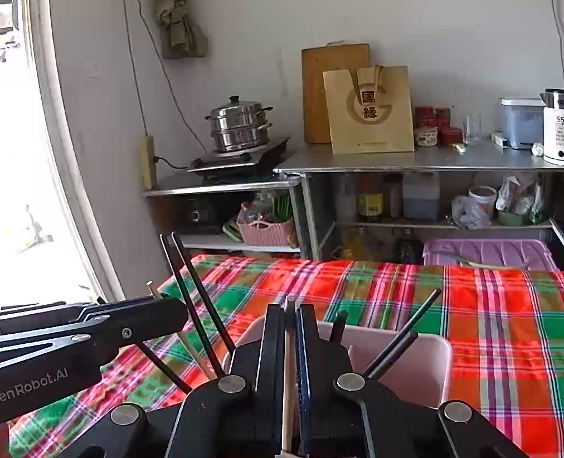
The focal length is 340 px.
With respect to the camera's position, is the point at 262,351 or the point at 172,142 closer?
the point at 262,351

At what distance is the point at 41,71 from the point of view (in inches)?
38.59

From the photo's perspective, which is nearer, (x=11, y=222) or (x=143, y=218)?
(x=143, y=218)

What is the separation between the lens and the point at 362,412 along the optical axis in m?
0.070

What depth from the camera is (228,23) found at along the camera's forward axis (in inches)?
57.07

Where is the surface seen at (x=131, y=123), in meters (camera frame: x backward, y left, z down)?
(-1.330, 0.650, -0.454)

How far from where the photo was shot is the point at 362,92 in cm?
113.0

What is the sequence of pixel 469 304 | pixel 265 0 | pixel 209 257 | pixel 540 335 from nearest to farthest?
pixel 540 335 → pixel 469 304 → pixel 209 257 → pixel 265 0

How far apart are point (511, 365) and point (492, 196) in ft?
3.716

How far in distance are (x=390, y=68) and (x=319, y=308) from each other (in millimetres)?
948

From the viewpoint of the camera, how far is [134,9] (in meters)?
1.224

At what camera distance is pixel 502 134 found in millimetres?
1139

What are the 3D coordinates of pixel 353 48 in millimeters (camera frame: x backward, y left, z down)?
(-1287, -298, -762)

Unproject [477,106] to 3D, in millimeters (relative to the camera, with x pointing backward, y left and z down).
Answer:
(-1204, -820, -514)

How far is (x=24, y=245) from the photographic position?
2986 mm

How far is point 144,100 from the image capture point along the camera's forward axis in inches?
54.26

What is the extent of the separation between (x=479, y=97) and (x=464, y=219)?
523 mm

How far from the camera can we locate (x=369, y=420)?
66 millimetres

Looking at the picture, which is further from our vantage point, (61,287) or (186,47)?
(61,287)

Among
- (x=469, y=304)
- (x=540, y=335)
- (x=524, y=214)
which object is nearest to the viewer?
(x=540, y=335)

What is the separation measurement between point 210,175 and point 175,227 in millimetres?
407

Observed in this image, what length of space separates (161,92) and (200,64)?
0.279 m

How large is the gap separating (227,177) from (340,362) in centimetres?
124.9
